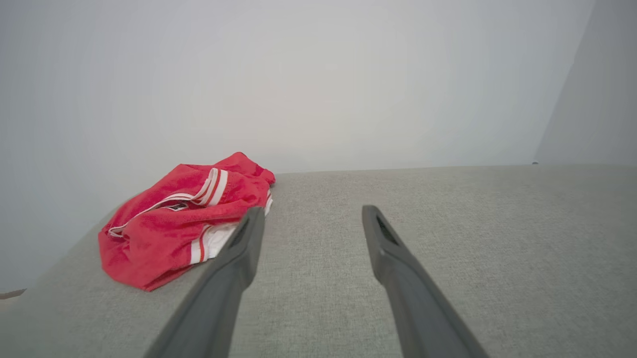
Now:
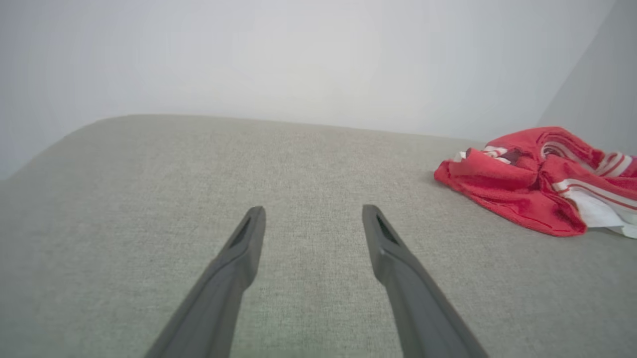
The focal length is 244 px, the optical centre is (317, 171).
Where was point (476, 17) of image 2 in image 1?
[453, 56]
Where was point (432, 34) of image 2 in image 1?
[416, 78]
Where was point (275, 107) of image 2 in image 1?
[287, 159]
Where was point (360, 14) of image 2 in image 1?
[347, 73]
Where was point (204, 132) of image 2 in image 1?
hidden
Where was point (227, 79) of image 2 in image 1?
[244, 143]
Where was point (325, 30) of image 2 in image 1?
[320, 91]
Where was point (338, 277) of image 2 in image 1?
[337, 307]
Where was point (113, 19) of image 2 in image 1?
[151, 109]
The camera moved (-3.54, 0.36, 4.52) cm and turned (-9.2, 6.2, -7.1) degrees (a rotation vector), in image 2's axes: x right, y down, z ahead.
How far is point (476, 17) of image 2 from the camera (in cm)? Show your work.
Same point in image 1: (453, 56)
Lens distortion: too large to triangulate
Depth by eye ≈ 43.9 cm
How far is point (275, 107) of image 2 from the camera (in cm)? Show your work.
Same point in image 1: (287, 159)
Lens distortion: small
Without the rotation = (287, 159) rotated by (9.2, -6.2, 7.1) degrees = (263, 113)
Shift in x = 263 − 275 = -12 px
Pixels from centre = 263 − 317 = -54 px
Depth = (focal length × move right − pixels from centre × move ahead) / shift = (244 × (-3.54) − (-54) × 4.52) / (-12) = (-863.76 − (-244.08)) / (-12) = -619.68 / (-12) = 51.6 cm
